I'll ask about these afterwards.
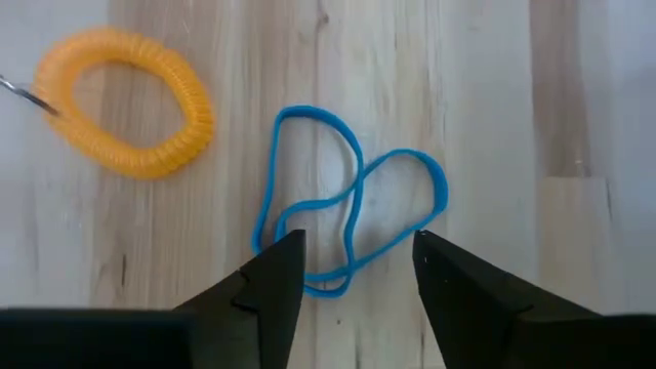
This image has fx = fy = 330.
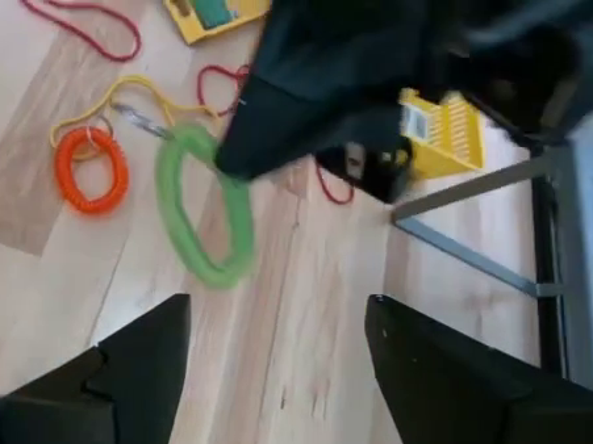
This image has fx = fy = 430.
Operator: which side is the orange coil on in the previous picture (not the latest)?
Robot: left
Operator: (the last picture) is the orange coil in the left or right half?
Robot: left
